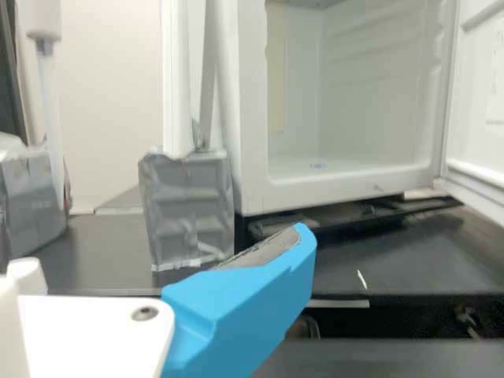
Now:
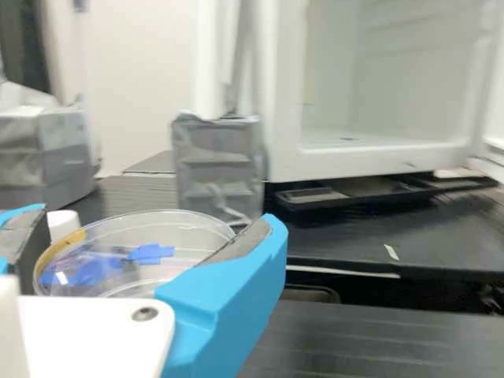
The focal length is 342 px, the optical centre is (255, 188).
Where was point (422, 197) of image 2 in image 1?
[392, 219]
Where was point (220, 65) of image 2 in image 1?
[187, 104]
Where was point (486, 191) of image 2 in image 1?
[452, 210]
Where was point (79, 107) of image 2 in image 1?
[46, 147]
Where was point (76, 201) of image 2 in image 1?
[46, 245]
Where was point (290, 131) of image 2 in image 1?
[259, 164]
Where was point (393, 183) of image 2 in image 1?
[362, 208]
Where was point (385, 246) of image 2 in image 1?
[356, 273]
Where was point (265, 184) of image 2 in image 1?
[236, 217]
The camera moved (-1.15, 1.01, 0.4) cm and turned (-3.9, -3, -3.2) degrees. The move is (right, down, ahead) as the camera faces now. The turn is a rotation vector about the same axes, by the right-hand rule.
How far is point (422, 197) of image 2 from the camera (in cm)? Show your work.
In image 1: (392, 219)
Lens distortion: small
Without the rotation = (392, 219) rotated by (3.9, 3, 3.2) degrees = (411, 204)
Parallax in x = 411 - 422 = -11 px
Pixels from centre = 411 - 255 = 156 px
Depth = (focal length * move right - pixels from centre * move ahead) / parallax = (342 * (-1.15) - 156 * 0.4) / (-11) = (-393.3 - 62.4) / (-11) = -455.7 / (-11) = 41.4 cm
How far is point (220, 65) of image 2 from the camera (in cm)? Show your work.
In image 1: (187, 104)
Lens distortion: small
Without the rotation = (187, 104) rotated by (3.9, 3, 3.2) degrees = (210, 76)
Parallax in y = 76 - 65 = 11 px
Pixels from centre = 76 - 188 = -112 px
Depth = (focal length * move down - pixels from centre * move ahead) / parallax = (342 * 1.01 - (-112) * 0.4) / 11 = (345.42 - (-44.8)) / 11 = 390.22 / 11 = 35.5 cm
